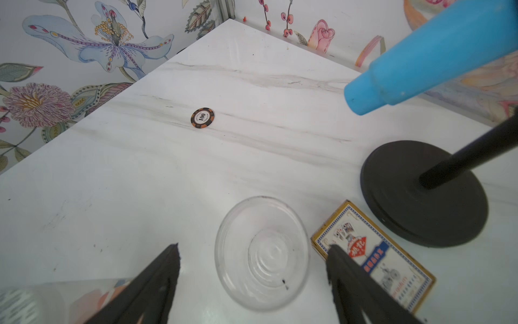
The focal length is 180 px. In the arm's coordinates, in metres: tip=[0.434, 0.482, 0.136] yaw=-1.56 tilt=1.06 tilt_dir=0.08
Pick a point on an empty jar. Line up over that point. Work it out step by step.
Empty jar: pixel (261, 253)
Where the gripper would land: (268, 271)
Error right in the image: about -0.006 m
Error up in the image: about 0.016 m
Image right, in the arm's axes = (cos(yaw), sin(yaw)) = (cos(-1.56), sin(-1.56)) = (0.011, -1.000)
Image up, in the arm's axes = (-sin(yaw), cos(yaw)) = (1.000, 0.011)
Move = error right * image right + error up * image up = -0.006 * (0.011, -1.000) + 0.016 * (1.000, 0.011) = (0.016, 0.006) m
Target = tip + move = (0.434, 0.482) + (0.016, 0.006) = (0.450, 0.488) m
Distance to move = sqrt(0.016^2 + 0.006^2) = 0.017 m
Already lined up (within 0.02 m)? 0.017 < 0.02, so yes
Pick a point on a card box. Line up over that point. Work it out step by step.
Card box: pixel (372, 261)
Where the gripper would land: (268, 271)
Error right in the image: about 0.098 m
Error up in the image: about 0.007 m
Image right, in the arm's axes = (cos(yaw), sin(yaw)) = (cos(-1.56), sin(-1.56)) = (0.011, -1.000)
Image up, in the arm's axes = (-sin(yaw), cos(yaw)) = (1.000, 0.011)
Move = error right * image right + error up * image up = 0.098 * (0.011, -1.000) + 0.007 * (1.000, 0.011) = (0.008, -0.098) m
Target = tip + move = (0.434, 0.482) + (0.008, -0.098) = (0.442, 0.384) m
Distance to move = sqrt(0.008^2 + (-0.098)^2) = 0.098 m
Already lined up (within 0.02 m)? 0.098 >= 0.02, so no
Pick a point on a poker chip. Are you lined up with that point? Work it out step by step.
Poker chip: pixel (201, 118)
Where the gripper would land: (268, 271)
Error right in the image: about -0.103 m
Error up in the image: about 0.209 m
Image right, in the arm's axes = (cos(yaw), sin(yaw)) = (cos(-1.56), sin(-1.56)) = (0.011, -1.000)
Image up, in the arm's axes = (-sin(yaw), cos(yaw)) = (1.000, 0.011)
Move = error right * image right + error up * image up = -0.103 * (0.011, -1.000) + 0.209 * (1.000, 0.011) = (0.208, 0.105) m
Target = tip + move = (0.434, 0.482) + (0.208, 0.105) = (0.642, 0.587) m
Distance to move = sqrt(0.208^2 + 0.105^2) = 0.233 m
Lined up (within 0.02 m)? 0.233 >= 0.02, so no
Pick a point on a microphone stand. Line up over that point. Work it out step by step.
Microphone stand: pixel (420, 196)
Where the gripper would land: (268, 271)
Error right in the image: about 0.162 m
Error up in the image: about 0.060 m
Image right, in the arm's axes = (cos(yaw), sin(yaw)) = (cos(-1.56), sin(-1.56)) = (0.011, -1.000)
Image up, in the arm's axes = (-sin(yaw), cos(yaw)) = (1.000, 0.011)
Move = error right * image right + error up * image up = 0.162 * (0.011, -1.000) + 0.060 * (1.000, 0.011) = (0.062, -0.161) m
Target = tip + move = (0.434, 0.482) + (0.062, -0.161) = (0.496, 0.321) m
Distance to move = sqrt(0.062^2 + (-0.161)^2) = 0.173 m
Already lined up (within 0.02 m)? 0.173 >= 0.02, so no
